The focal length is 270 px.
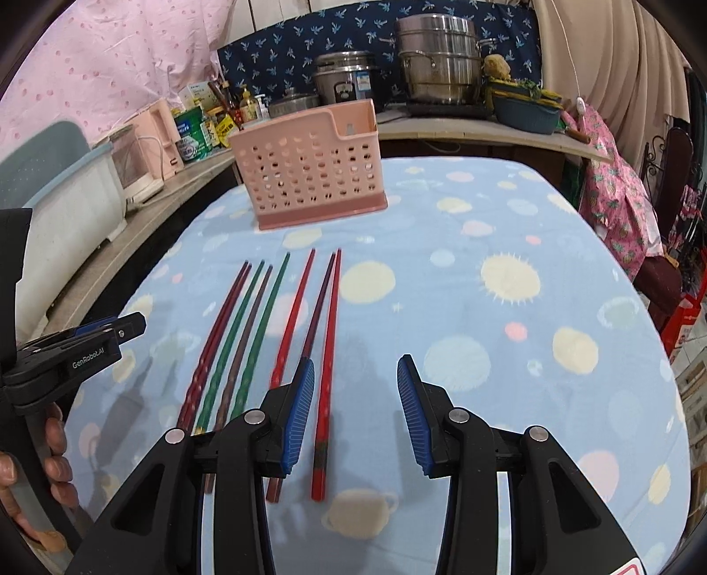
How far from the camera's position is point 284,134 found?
0.275m

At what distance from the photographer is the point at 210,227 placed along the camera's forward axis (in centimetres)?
42.1

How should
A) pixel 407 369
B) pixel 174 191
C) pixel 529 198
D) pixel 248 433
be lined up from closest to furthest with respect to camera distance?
pixel 248 433
pixel 407 369
pixel 529 198
pixel 174 191

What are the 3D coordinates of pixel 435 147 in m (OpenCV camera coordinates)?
(0.211, -0.396, 0.630)

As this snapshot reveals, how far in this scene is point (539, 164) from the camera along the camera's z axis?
2.055ft

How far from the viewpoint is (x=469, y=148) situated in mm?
640

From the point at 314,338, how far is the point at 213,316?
0.124 meters

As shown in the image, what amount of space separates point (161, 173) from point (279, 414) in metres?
0.829

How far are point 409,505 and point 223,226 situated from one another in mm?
451

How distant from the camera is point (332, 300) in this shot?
24.7 centimetres

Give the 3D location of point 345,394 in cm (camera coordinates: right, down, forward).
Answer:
(-0.7, 6.8, 18.4)

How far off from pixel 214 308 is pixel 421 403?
255 mm

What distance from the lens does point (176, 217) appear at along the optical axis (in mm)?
461

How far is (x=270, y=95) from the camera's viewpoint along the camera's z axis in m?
1.010

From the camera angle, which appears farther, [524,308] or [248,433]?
[524,308]

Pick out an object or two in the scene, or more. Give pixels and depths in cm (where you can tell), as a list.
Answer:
- rice cooker (347, 82): 70.8 cm
- steel steamer pot (437, 63)

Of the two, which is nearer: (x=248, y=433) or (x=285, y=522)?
(x=248, y=433)

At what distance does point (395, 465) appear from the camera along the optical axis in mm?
142
